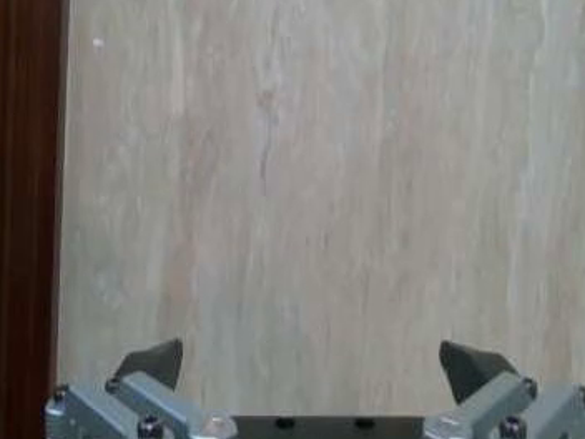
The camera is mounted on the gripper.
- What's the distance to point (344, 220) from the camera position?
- About 43.7 centimetres.
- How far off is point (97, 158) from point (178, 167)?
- My estimate is 6.2 centimetres.
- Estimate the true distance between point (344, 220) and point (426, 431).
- The distance is about 30.4 centimetres.
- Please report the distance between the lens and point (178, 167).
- Around 41.3 centimetres.
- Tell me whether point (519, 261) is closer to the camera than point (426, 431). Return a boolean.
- false
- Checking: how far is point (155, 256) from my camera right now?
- That's 42.0 centimetres.
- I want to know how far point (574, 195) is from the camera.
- About 46.0 centimetres.
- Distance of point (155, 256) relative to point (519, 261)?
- About 30.5 centimetres apart.
